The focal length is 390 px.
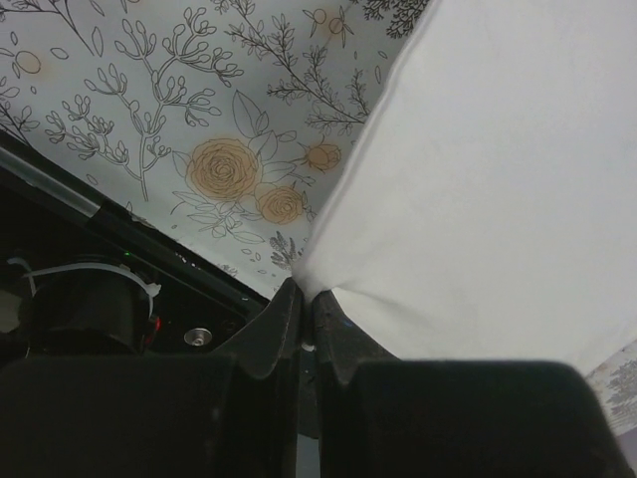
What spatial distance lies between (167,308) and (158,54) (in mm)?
162

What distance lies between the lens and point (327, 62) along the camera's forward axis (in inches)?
7.57

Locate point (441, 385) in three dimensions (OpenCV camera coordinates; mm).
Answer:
(11, 12, 32)

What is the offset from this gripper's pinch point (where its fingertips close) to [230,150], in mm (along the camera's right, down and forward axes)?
(-42, -67, 61)

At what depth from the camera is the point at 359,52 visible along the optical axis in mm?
192

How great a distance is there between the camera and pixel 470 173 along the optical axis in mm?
256

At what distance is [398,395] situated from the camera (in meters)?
0.04

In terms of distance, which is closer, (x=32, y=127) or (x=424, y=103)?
(x=32, y=127)

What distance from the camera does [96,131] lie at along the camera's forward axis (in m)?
0.19

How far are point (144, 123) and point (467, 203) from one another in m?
0.21

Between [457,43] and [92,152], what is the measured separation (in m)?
0.20

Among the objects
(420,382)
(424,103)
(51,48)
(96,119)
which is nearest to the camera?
(420,382)

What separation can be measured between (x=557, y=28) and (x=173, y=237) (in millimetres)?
244

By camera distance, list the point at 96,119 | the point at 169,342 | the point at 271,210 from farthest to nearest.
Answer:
the point at 169,342 → the point at 271,210 → the point at 96,119

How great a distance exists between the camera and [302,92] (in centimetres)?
19.9

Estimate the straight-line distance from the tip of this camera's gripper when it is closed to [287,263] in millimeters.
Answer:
119

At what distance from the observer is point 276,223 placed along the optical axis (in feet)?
0.81

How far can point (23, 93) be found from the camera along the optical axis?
0.17 meters

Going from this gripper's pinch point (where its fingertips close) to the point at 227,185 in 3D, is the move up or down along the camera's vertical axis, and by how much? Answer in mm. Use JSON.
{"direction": "up", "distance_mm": 50}

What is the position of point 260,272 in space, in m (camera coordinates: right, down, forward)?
(-0.035, 0.020, 0.268)

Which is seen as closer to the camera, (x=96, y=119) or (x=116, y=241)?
(x=96, y=119)

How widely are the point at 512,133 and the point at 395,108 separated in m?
0.09

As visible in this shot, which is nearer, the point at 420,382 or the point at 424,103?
the point at 420,382

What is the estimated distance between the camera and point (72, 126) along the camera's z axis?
0.19 metres

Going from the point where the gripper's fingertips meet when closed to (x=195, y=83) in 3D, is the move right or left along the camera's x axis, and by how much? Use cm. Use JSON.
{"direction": "left", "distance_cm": 5.4}

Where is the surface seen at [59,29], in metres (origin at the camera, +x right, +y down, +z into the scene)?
(-0.106, -0.089, 0.162)
